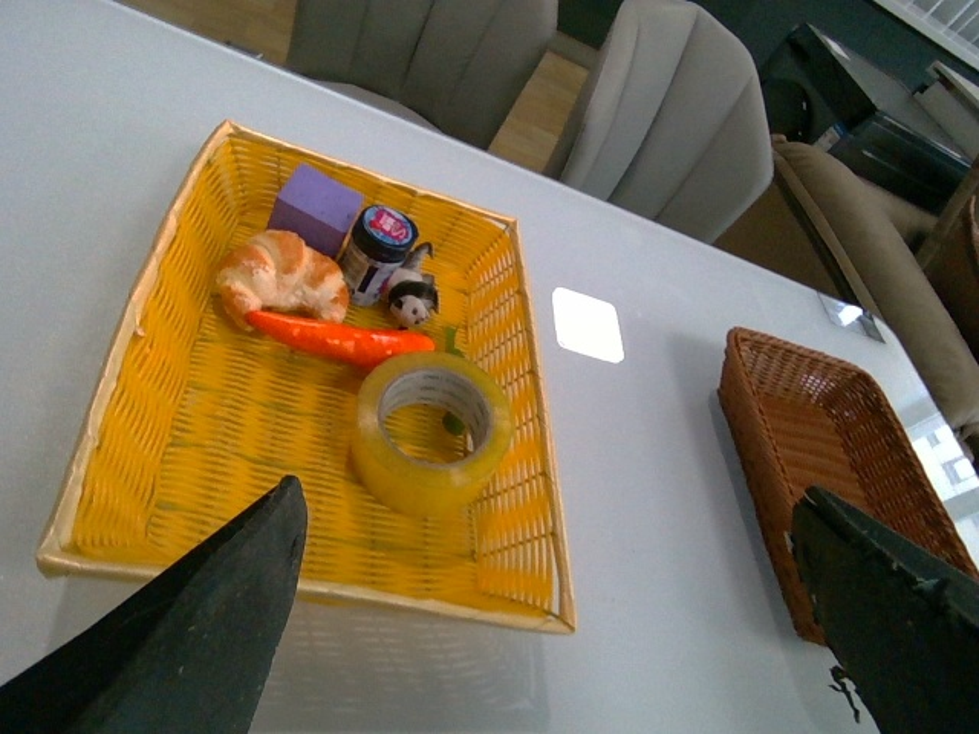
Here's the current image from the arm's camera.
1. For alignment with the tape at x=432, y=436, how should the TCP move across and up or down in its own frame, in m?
left by 0.052m / down by 0.209m
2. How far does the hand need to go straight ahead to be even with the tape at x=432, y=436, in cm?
30.9cm
